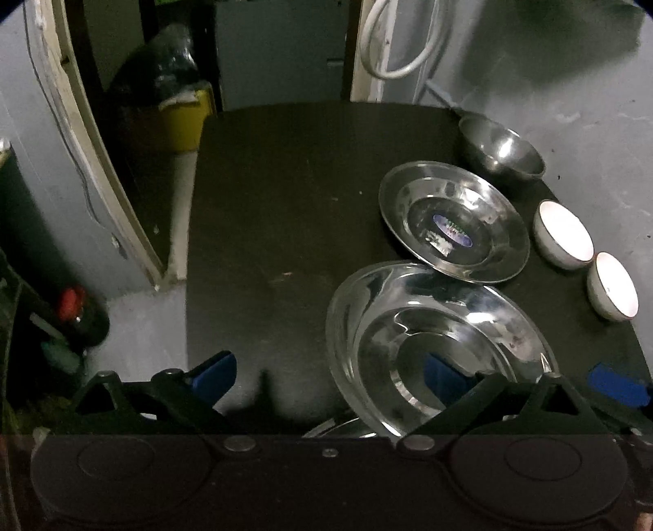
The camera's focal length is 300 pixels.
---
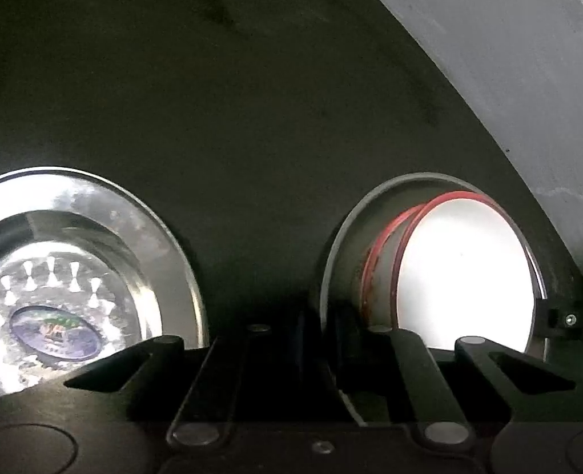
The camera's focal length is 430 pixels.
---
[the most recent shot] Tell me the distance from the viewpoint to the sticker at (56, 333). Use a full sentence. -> The estimated depth of the sticker at (56, 333) from the camera is 16.4 cm.
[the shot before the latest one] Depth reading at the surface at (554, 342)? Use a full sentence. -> The camera depth at the surface at (554, 342) is 22.0 cm.
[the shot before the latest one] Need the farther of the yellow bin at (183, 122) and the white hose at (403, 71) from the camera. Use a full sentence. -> Checking the yellow bin at (183, 122) against the white hose at (403, 71), the farther from the camera turns out to be the yellow bin.
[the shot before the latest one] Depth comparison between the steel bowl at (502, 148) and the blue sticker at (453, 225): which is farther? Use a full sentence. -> Given the steel bowl at (502, 148) and the blue sticker at (453, 225), the farther one from the lens is the steel bowl.
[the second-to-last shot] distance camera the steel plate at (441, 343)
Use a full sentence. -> The depth of the steel plate at (441, 343) is 19.9 cm.
